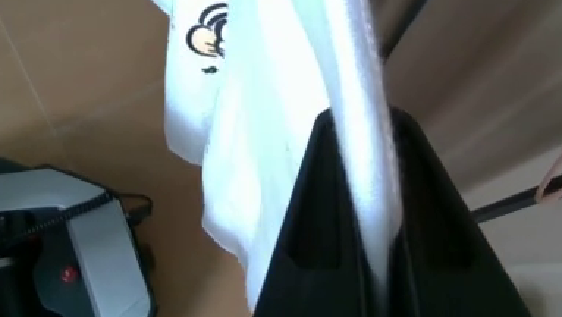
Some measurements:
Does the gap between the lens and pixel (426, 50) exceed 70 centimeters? Yes
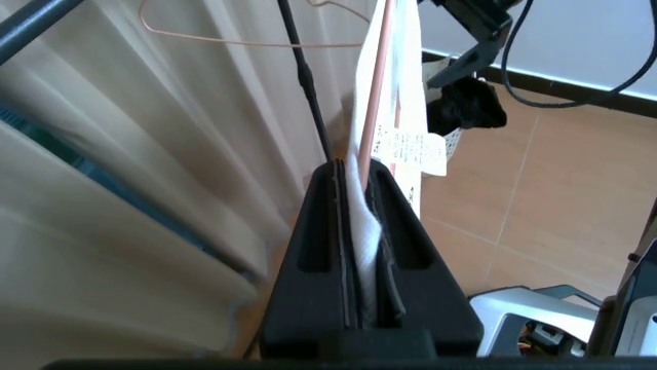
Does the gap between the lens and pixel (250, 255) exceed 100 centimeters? Yes
